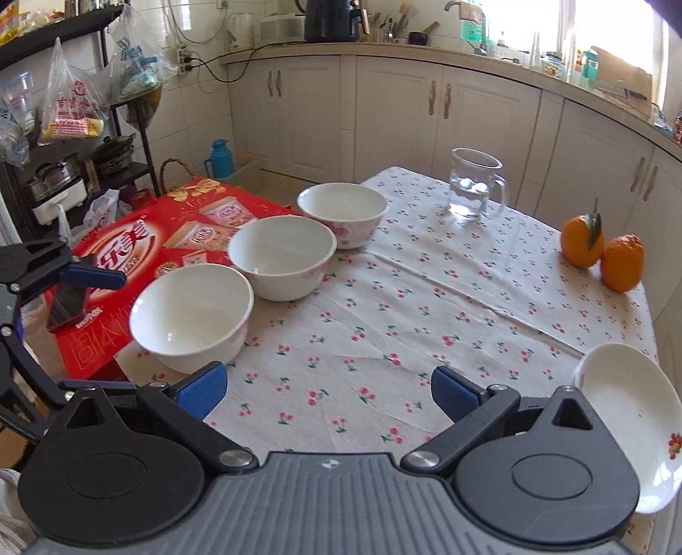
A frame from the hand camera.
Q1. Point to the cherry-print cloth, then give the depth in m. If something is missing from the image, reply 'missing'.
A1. (x=426, y=308), 0.327 m

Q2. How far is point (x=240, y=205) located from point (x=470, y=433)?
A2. 0.549 m.

